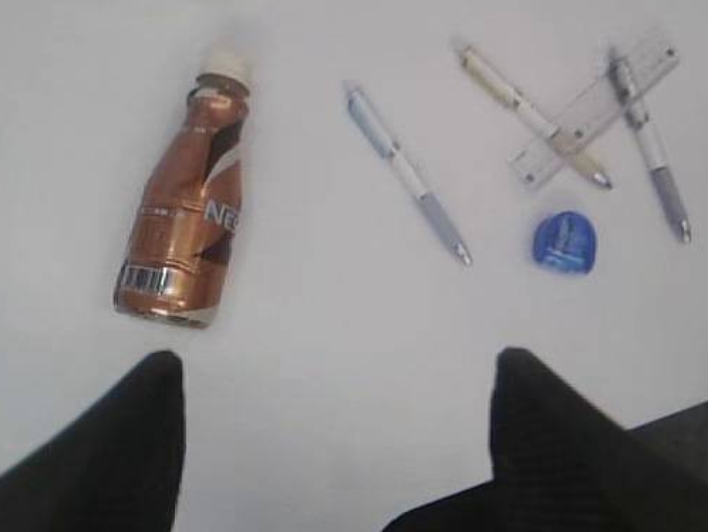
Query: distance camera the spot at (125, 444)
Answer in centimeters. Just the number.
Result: 9.0
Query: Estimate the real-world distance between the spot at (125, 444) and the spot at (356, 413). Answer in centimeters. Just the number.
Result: 35.5
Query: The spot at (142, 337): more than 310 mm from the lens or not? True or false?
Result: True.
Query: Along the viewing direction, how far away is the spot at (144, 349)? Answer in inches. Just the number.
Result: 16.4
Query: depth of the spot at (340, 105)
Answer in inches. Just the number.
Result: 18.0
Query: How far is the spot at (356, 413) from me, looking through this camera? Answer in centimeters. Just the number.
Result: 43.7
